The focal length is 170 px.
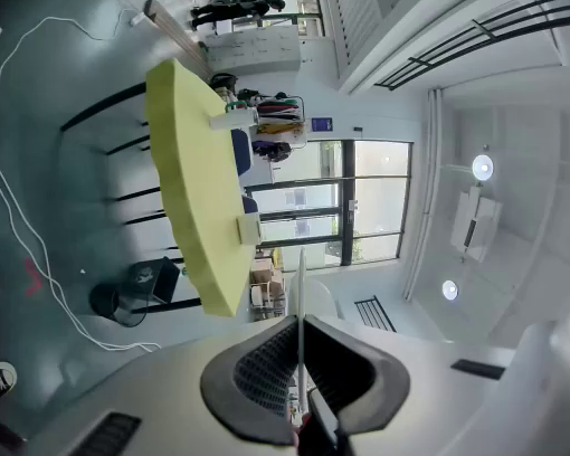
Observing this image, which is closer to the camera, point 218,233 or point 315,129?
point 218,233

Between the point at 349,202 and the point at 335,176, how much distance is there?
2.559 ft

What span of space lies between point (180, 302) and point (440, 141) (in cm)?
536.8

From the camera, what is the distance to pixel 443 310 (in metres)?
3.344

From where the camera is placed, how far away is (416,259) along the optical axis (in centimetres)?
417.4

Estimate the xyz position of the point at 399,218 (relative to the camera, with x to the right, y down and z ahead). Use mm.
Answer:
(3404, -309, 4410)

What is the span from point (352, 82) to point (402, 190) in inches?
122.69

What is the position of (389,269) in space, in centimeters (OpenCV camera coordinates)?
(326.1, 130.4, 463.4)

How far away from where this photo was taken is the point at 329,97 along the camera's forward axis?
3.083 metres

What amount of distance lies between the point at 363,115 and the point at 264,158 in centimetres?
245.8

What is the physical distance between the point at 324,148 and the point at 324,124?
572 millimetres

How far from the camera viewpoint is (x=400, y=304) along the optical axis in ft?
14.895

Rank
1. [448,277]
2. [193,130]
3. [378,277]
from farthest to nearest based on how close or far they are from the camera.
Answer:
[378,277], [448,277], [193,130]

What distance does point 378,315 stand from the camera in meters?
4.322

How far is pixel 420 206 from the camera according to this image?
3.821 metres

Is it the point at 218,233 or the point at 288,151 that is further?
the point at 288,151

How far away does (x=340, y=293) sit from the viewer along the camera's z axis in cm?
486.4

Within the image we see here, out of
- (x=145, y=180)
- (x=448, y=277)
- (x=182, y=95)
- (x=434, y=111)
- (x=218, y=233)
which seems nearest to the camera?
(x=182, y=95)

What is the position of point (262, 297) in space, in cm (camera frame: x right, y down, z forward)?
(-53.7, 159.9, 368.0)

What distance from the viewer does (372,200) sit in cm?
420.5

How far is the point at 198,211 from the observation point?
2.054ft

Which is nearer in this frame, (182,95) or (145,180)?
(182,95)

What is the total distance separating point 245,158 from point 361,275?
15.566ft
